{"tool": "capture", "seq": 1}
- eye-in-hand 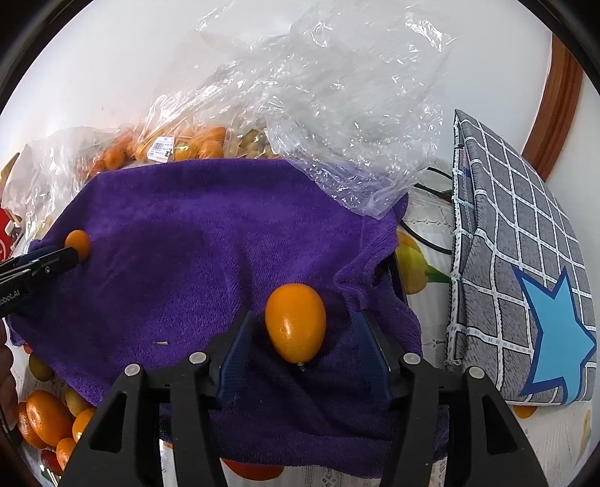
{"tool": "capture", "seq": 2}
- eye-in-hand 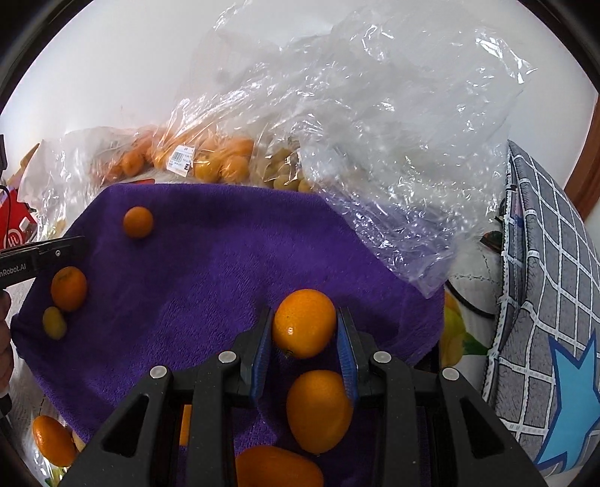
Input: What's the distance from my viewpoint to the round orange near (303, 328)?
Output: ~10.2 cm
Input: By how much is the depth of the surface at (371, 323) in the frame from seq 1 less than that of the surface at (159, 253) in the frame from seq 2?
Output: 7.4 cm
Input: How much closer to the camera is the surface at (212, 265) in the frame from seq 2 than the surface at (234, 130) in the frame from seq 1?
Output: 8.6 cm
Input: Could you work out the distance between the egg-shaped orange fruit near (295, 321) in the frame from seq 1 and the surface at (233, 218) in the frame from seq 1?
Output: ~11.4 cm
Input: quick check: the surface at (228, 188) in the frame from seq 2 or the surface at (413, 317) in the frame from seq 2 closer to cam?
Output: The surface at (413, 317) in the frame from seq 2
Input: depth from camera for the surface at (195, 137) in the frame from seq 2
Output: ~25.1 cm
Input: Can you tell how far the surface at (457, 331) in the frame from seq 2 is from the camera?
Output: ~13.6 cm
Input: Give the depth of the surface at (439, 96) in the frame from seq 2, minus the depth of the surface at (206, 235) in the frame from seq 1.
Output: -6.5 cm
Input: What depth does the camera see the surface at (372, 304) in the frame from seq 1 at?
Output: ~12.4 cm
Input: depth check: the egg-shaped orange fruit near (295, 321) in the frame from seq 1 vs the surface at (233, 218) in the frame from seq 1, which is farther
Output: The surface at (233, 218) in the frame from seq 1
